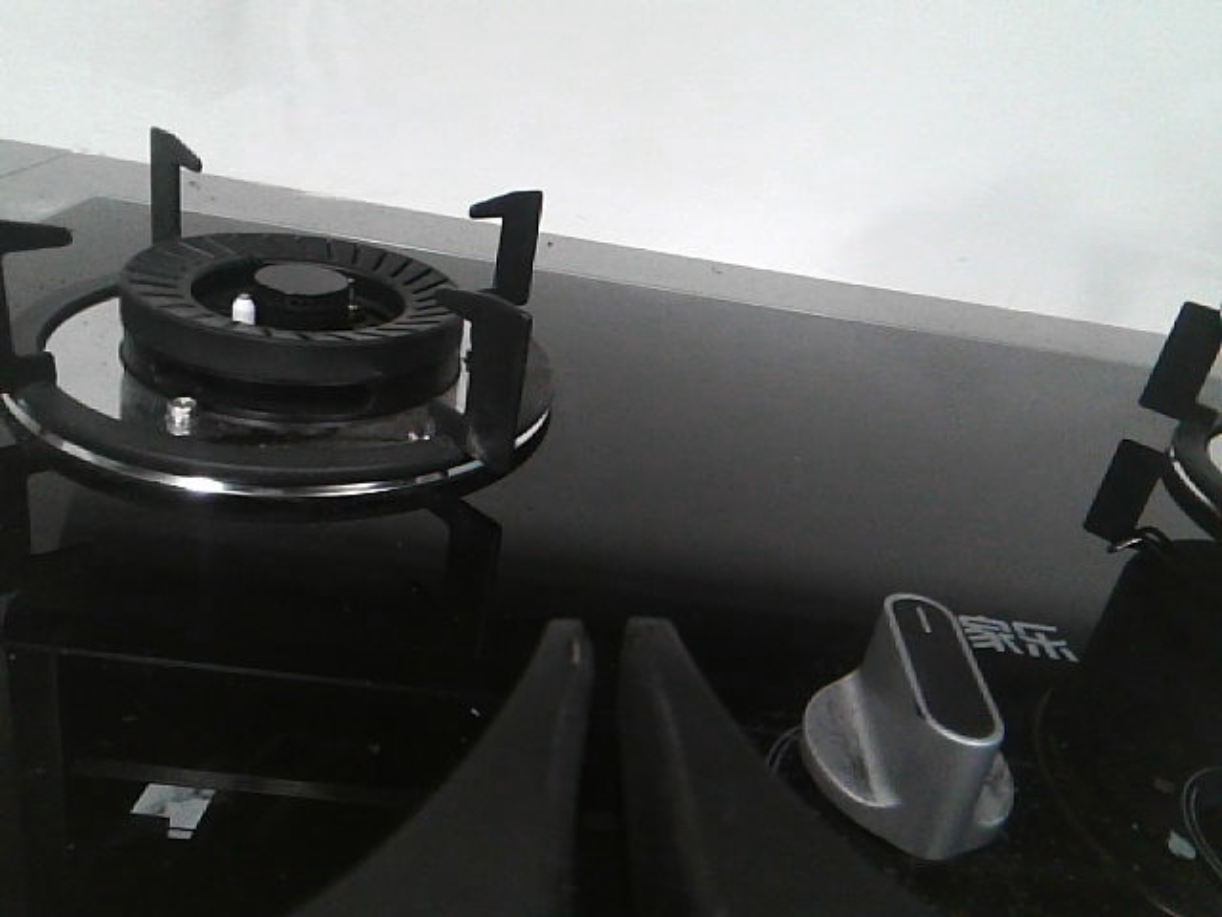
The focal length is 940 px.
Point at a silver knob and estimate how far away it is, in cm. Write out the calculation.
Position in the image: (902, 736)
Edges: (860, 824), (978, 669)
Size in the image = √((978 − 860)² + (824 − 669)²) = 195 px
Physical size ≈ 3.7 cm
Depth = focal length × physical size / size in the image = 940 × 3.7 / 195 = 17.8 cm
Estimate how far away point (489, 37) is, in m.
0.534
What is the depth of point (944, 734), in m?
0.162
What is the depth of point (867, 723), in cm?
18.3
